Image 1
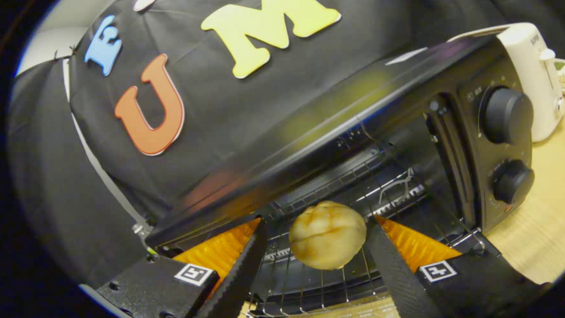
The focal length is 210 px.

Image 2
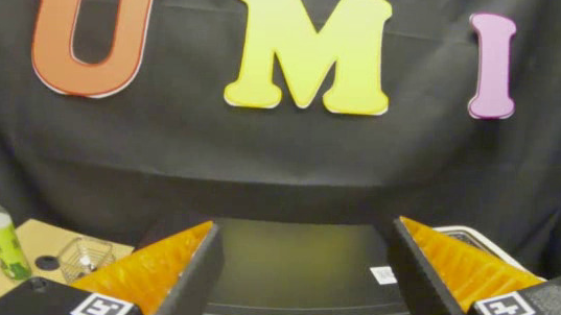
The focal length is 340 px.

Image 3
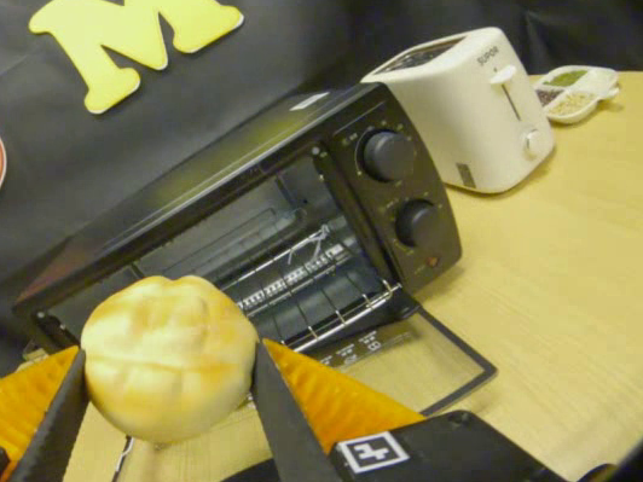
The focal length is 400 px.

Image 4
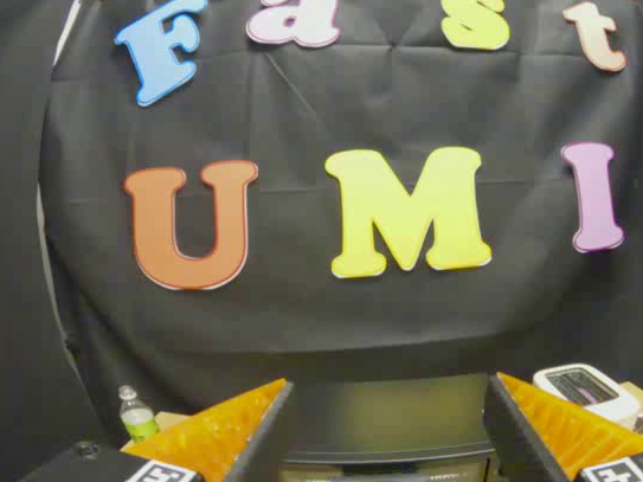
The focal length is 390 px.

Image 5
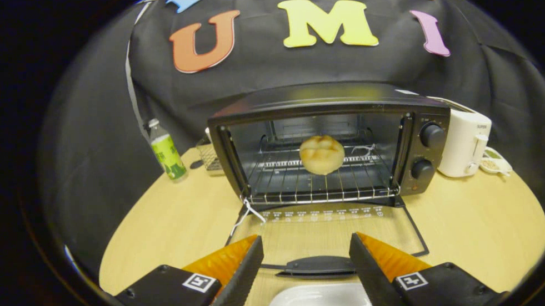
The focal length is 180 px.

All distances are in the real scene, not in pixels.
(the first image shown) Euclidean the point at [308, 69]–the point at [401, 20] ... 310 millimeters
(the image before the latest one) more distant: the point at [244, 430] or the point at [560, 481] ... the point at [244, 430]
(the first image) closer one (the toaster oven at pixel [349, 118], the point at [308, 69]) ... the toaster oven at pixel [349, 118]
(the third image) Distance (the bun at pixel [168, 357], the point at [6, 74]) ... 728 millimeters
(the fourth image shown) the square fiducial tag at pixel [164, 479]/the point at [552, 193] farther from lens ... the point at [552, 193]
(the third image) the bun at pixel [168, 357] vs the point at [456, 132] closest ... the bun at pixel [168, 357]
